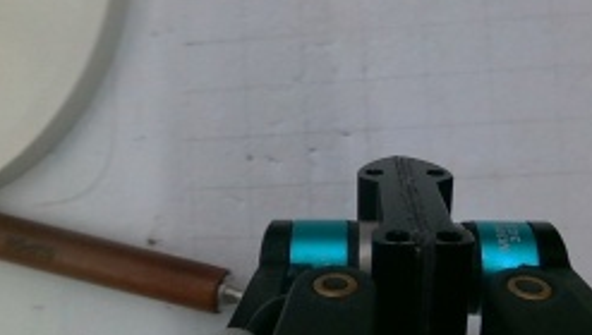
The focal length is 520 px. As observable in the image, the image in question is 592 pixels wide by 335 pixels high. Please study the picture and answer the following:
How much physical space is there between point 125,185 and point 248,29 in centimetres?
8.0

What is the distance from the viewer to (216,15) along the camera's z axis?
21.4 centimetres

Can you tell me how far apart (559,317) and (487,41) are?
153 millimetres

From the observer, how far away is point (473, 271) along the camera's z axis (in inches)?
2.75

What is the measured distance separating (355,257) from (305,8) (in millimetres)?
153

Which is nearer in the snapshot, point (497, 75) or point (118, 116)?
point (497, 75)

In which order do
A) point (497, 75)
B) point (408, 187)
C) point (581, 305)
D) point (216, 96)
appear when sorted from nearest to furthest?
point (581, 305) < point (408, 187) < point (497, 75) < point (216, 96)

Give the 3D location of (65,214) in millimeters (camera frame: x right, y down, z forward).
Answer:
(-94, 19, 225)

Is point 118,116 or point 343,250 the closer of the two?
point 343,250

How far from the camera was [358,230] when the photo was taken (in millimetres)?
75

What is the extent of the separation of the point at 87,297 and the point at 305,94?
0.122 meters

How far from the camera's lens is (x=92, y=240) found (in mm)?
207

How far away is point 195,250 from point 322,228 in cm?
14.6

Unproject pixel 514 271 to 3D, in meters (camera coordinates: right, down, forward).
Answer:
(0.028, 0.014, 0.065)

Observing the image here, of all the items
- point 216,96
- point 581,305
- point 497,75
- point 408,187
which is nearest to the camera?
point 581,305

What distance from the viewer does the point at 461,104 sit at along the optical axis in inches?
7.53

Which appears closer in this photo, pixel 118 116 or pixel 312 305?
pixel 312 305

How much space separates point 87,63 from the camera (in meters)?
0.213

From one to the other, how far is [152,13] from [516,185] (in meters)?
0.160

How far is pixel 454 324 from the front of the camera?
0.068 m

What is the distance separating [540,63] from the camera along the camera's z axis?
18.5 centimetres

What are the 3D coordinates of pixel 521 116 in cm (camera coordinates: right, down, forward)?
(8.4, -1.9, 18.6)

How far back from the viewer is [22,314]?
22.8cm
